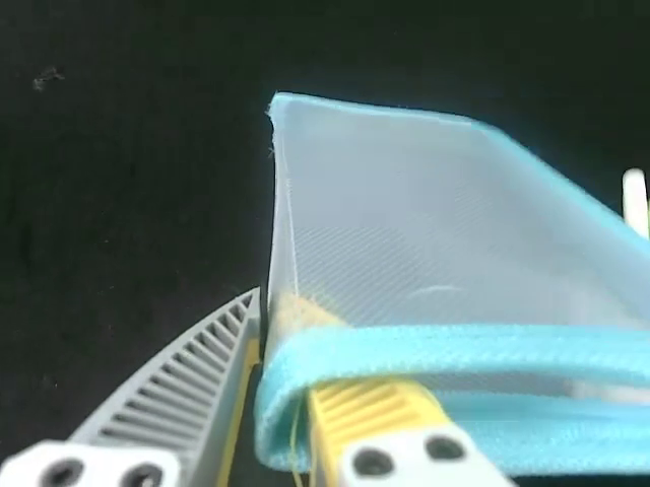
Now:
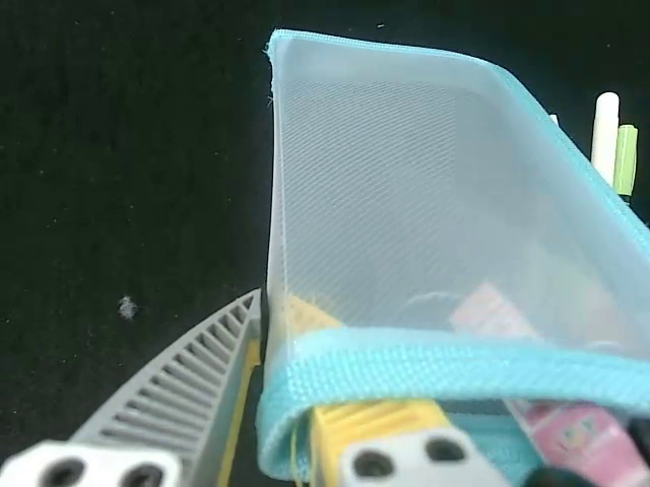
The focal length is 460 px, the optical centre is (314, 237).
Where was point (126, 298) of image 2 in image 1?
hidden
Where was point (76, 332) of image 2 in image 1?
hidden
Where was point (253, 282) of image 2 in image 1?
hidden
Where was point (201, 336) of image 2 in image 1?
on the gripper
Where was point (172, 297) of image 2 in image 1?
hidden
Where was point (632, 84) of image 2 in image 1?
out of view
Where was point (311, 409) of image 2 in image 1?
moved
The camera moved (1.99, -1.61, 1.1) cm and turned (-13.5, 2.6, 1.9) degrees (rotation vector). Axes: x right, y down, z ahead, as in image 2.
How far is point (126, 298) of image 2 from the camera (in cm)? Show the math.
In image 1: hidden, so can't triangulate
Estimated depth ≈ 24.6 cm
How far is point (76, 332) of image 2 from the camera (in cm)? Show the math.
In image 1: hidden, so can't triangulate
Estimated depth ≈ 24.4 cm
